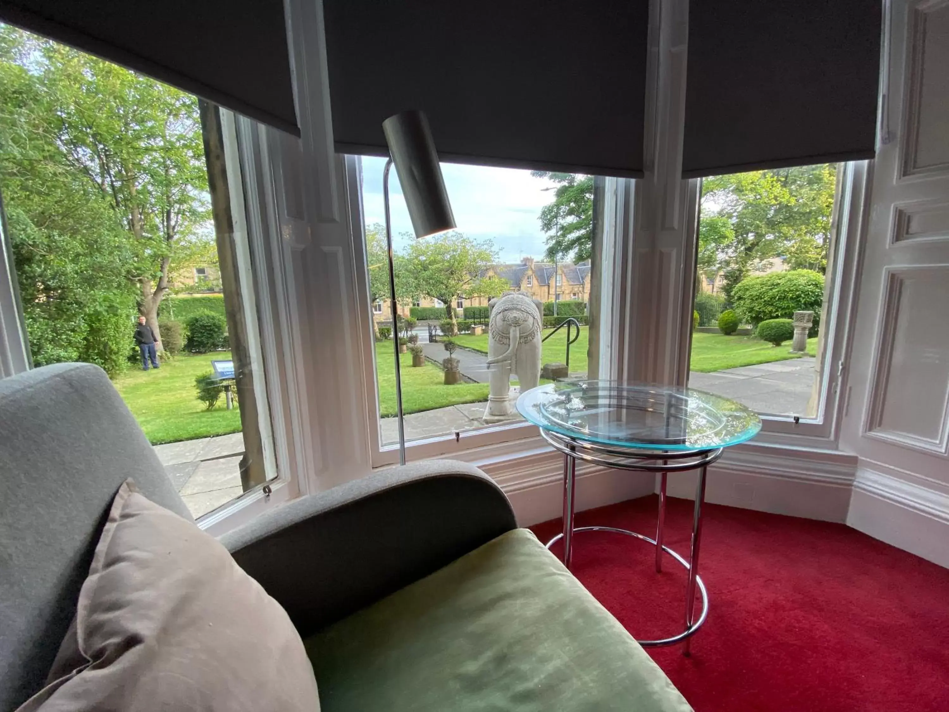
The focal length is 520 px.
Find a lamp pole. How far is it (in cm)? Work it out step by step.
Position in the image: (394, 297)
Endpoints: (385, 163), (402, 462)
Size in pixels = √((402 − 385)² + (462 − 163)²) = 299 px
Physical size ≈ 88.6 cm
Depth = focal length × physical size ÷ size in pixels = 520 × 88.6 ÷ 299 = 154.1 cm
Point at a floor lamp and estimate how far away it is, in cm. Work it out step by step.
Position in the image: (417, 199)
Endpoints: (402, 464), (417, 111)
Size in pixels = √((417 − 402)² + (464 − 111)²) = 353 px
Physical size ≈ 92.9 cm
Depth = focal length × physical size ÷ size in pixels = 520 × 92.9 ÷ 353 = 136.8 cm
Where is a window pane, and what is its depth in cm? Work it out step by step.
Position in the image: (467, 279)
Endpoints: (387, 444), (541, 174)
Size in pixels = √((541 − 387)² + (444 − 174)²) = 311 px
Physical size ≈ 136.3 cm
Depth = focal length × physical size ÷ size in pixels = 520 × 136.3 ÷ 311 = 227.9 cm
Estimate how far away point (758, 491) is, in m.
2.513
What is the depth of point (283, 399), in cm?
186.6
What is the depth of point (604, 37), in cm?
207.0
